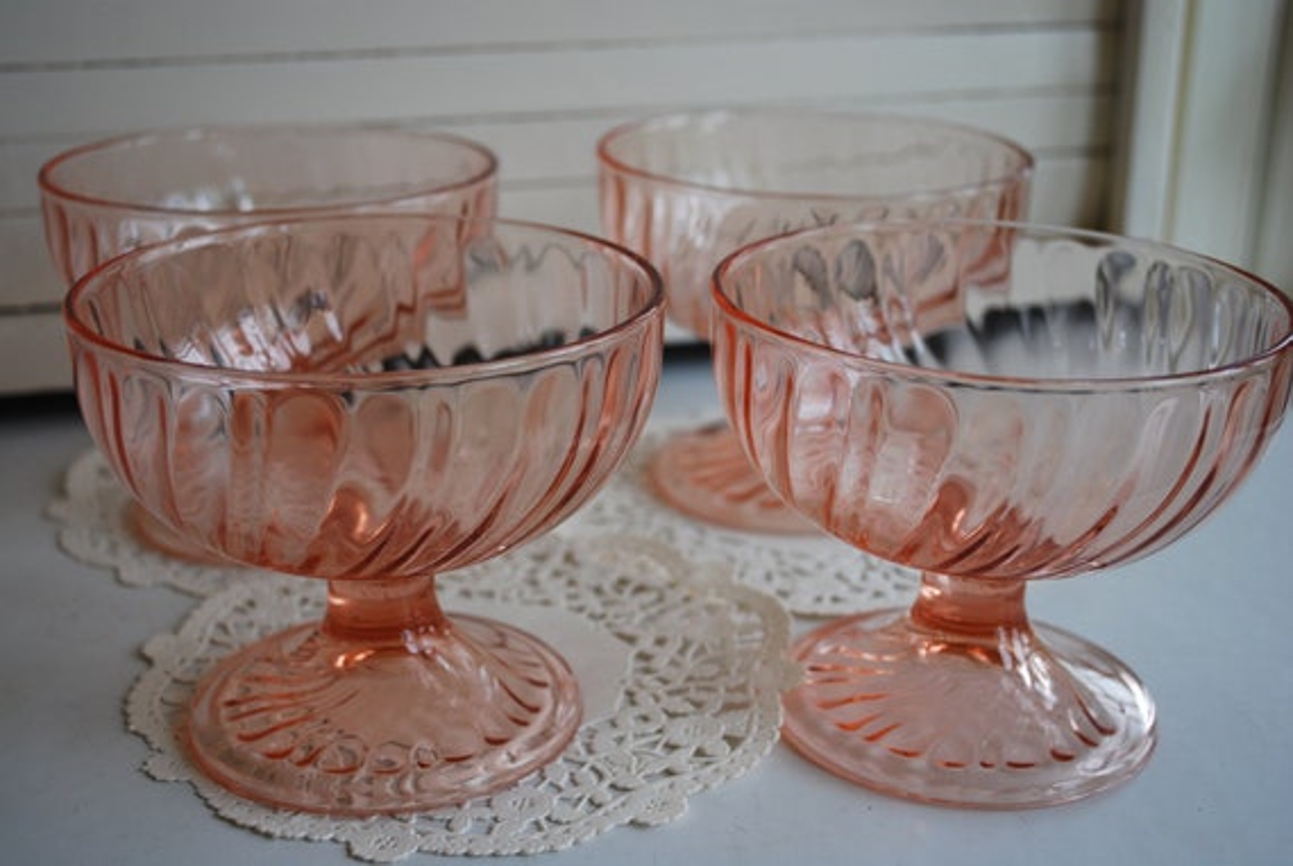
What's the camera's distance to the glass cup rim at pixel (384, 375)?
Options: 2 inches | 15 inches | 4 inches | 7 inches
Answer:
15 inches
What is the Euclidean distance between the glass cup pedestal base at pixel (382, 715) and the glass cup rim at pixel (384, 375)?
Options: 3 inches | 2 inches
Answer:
3 inches
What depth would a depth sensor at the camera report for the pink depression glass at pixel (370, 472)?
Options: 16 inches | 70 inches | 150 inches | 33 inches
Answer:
16 inches
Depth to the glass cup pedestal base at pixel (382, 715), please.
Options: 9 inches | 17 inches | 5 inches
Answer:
17 inches
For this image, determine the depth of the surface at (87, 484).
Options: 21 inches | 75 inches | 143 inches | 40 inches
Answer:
21 inches
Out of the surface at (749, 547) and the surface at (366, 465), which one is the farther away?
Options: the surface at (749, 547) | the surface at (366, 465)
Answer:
the surface at (749, 547)
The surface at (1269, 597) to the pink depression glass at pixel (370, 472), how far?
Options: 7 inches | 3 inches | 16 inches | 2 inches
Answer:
7 inches
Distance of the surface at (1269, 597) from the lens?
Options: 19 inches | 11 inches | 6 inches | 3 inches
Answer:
19 inches
